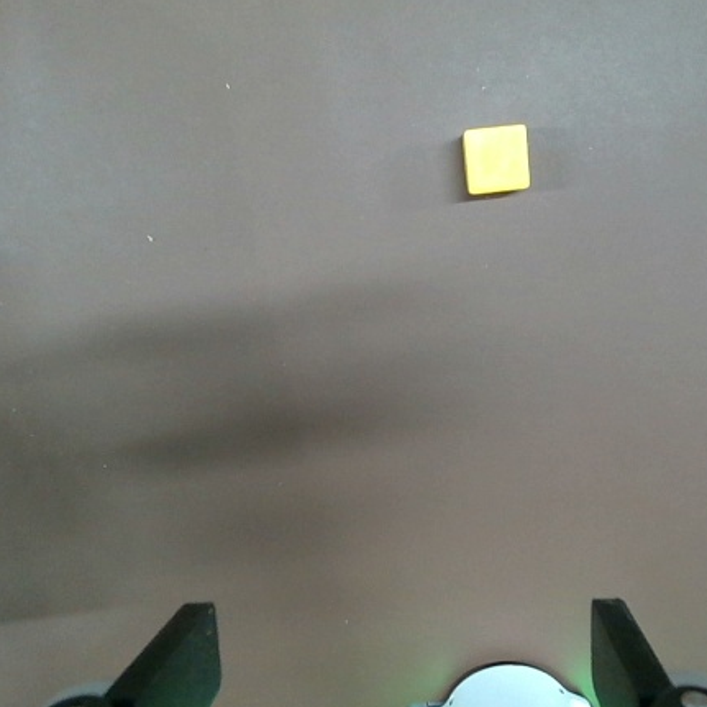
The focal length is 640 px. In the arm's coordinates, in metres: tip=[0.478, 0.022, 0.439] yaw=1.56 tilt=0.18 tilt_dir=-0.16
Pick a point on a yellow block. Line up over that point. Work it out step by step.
Yellow block: at (496, 148)
Spot straight below the gripper: (443, 304)
Gap right in the picture: about 0.046 m
Gap up in the picture: about 0.134 m
Picture right, in the arm's axes = (cos(yaw), sin(yaw)) = (cos(1.56), sin(1.56)) = (0.011, 1.000)
Picture up, in the arm's axes = (-sin(yaw), cos(yaw)) = (-1.000, 0.011)
Move = gap right * picture right + gap up * picture up = 0.046 * (0.011, 1.000) + 0.134 * (-1.000, 0.011) = (-0.133, 0.047) m
Goal = tip + move = (0.478, 0.022) + (-0.133, 0.047) = (0.345, 0.069) m
Distance to move = sqrt((-0.133)^2 + 0.047^2) = 0.141 m
Lined up before the move (within 0.02 m)? 0.141 >= 0.02, so no
